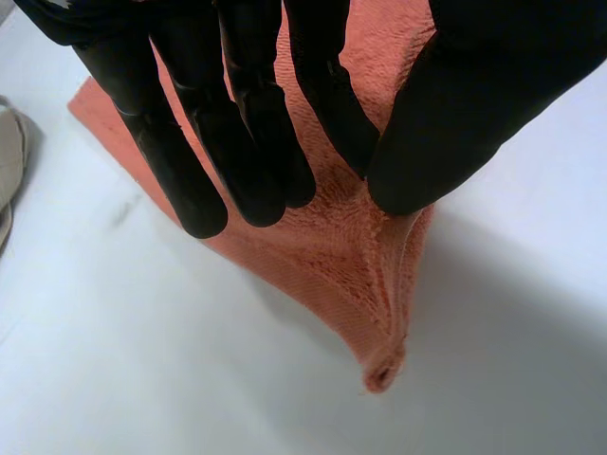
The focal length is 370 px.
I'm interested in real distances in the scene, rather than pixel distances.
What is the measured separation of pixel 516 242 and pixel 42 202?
0.335m

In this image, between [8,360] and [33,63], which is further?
[33,63]

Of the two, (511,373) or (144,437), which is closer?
(511,373)

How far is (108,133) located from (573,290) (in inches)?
12.44

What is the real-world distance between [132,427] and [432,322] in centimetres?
15.8

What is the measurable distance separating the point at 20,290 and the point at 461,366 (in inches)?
11.41

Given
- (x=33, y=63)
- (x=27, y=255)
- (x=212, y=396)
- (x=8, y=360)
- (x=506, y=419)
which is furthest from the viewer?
(x=33, y=63)

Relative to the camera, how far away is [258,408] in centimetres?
17.1

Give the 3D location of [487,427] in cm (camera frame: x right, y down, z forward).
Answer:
(6.9, 7.5, 14.0)

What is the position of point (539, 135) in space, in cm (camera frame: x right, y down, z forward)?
(10.9, -4.5, 17.2)

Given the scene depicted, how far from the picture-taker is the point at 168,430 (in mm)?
182

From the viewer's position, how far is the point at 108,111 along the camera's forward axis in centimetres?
30.1

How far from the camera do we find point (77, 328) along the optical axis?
0.736 ft

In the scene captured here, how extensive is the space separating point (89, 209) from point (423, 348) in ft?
0.799

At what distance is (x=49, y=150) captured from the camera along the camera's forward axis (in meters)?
0.327

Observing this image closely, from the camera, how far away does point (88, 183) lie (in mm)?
282

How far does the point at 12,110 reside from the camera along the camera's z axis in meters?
0.314

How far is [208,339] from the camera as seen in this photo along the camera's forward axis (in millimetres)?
192

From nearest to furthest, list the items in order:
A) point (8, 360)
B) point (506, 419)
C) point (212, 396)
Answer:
point (506, 419) → point (212, 396) → point (8, 360)

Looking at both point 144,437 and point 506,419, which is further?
point 144,437

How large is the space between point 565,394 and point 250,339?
132mm

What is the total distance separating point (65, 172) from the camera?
0.301 metres

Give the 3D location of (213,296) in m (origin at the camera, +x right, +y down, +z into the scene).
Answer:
(-0.049, 0.035, 0.201)
